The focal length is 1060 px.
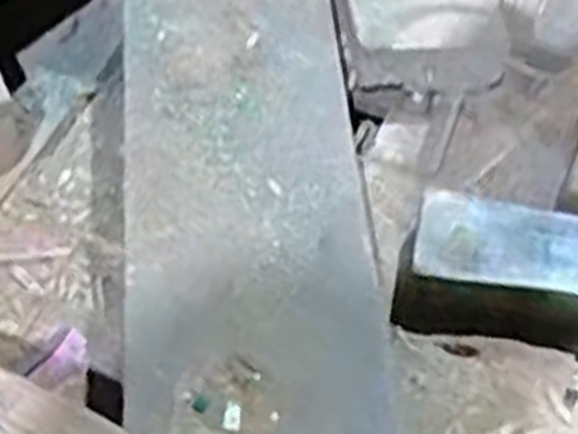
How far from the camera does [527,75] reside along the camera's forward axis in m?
0.811

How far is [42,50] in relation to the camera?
0.830 metres

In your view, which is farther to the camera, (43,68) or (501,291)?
(43,68)

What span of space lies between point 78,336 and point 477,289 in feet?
0.839

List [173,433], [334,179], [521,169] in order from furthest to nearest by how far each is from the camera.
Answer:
[521,169] → [334,179] → [173,433]

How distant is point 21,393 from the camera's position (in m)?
0.531

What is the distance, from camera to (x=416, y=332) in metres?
0.680

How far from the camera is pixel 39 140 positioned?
77.2cm

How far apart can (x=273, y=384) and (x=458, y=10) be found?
1.193 feet

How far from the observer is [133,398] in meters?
0.562

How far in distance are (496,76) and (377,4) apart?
0.108 m

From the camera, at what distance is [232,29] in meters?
0.727

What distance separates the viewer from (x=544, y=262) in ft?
2.183

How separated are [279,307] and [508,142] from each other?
10.40 inches

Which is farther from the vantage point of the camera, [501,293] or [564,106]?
[564,106]

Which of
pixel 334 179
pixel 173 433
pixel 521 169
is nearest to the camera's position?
pixel 173 433

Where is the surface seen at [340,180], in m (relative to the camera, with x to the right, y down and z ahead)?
(0.031, -0.022, 0.644)

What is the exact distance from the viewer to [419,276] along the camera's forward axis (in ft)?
2.167

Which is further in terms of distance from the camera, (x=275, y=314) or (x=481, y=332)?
(x=481, y=332)

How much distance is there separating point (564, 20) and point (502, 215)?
0.815 feet

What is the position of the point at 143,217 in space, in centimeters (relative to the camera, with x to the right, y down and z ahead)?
(-8.6, 0.0, 62.5)

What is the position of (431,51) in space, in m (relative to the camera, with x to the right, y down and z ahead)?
(0.103, -0.119, 0.768)

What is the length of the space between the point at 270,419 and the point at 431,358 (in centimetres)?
15.2
